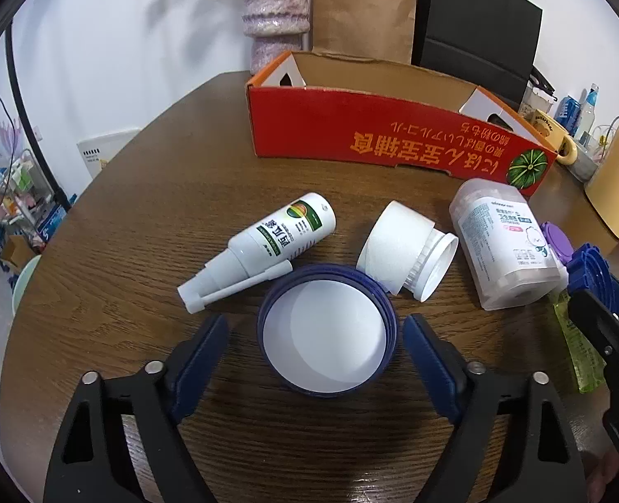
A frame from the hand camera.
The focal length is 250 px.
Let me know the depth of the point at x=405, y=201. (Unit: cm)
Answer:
Around 19.0 centimeters.
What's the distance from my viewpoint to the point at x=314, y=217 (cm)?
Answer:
I'd estimate 13.9 centimeters.
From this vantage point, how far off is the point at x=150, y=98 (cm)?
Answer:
That's 53.4 centimeters.
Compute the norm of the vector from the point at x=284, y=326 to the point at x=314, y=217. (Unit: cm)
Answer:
Straight line: 6.1 centimeters.
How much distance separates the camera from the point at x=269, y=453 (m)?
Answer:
That's 0.088 meters.
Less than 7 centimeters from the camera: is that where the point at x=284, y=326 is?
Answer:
No.
